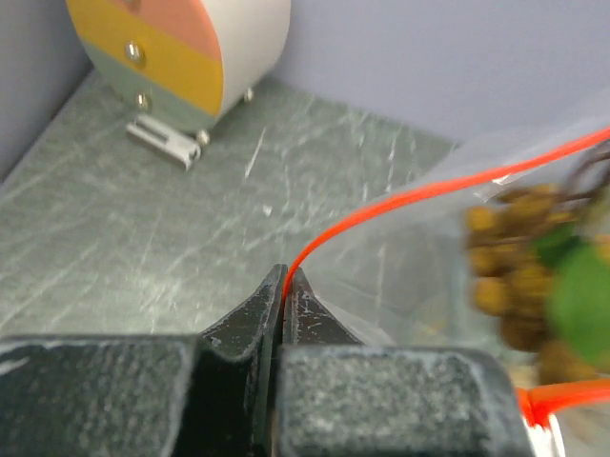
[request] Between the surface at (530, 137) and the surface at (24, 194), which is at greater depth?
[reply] From the camera's viewpoint, the farther of the surface at (530, 137) and the surface at (24, 194) is the surface at (530, 137).
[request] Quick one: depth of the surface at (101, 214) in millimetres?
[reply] In camera coordinates, the surface at (101, 214) has a depth of 480 mm.
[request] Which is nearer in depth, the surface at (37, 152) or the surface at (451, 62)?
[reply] Between the surface at (451, 62) and the surface at (37, 152), the nearer to the camera turns out to be the surface at (37, 152).
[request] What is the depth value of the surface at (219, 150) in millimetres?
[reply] Relative to the camera, the surface at (219, 150) sits at a depth of 569 mm.
